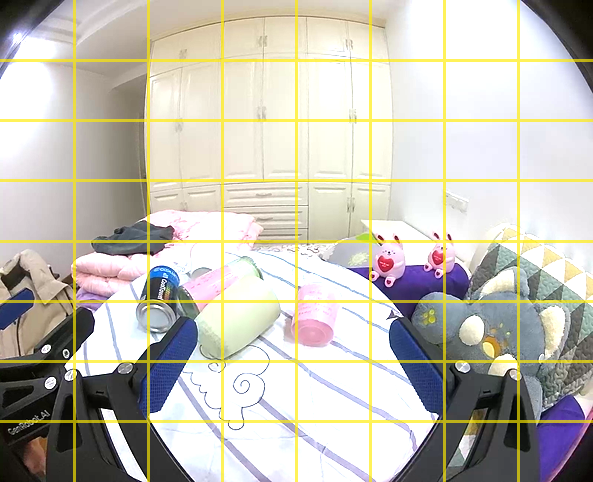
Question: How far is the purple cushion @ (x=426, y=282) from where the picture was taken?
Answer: Looks like 69.3 cm.

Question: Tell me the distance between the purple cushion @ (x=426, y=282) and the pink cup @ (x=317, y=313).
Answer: ~60.9 cm

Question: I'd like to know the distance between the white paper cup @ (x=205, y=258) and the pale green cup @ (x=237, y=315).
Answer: Approximately 18.9 cm.

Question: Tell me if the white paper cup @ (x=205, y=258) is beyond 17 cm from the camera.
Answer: Yes.

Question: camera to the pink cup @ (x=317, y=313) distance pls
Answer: 26.8 cm from the camera.

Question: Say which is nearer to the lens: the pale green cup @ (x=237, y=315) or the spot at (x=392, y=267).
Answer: The pale green cup @ (x=237, y=315) is nearer the lens.

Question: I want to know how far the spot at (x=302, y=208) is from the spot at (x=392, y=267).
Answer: Around 147.2 cm, point to point.

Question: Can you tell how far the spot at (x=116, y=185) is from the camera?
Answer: The spot at (x=116, y=185) sits about 244.7 cm away.

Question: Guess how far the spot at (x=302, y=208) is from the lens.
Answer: Approximately 205.4 cm.

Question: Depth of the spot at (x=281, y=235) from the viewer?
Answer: 215.0 cm or so.

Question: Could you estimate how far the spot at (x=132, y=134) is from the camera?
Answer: Approximately 258.0 cm.

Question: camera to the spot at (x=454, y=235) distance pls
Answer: Looks like 109.8 cm.

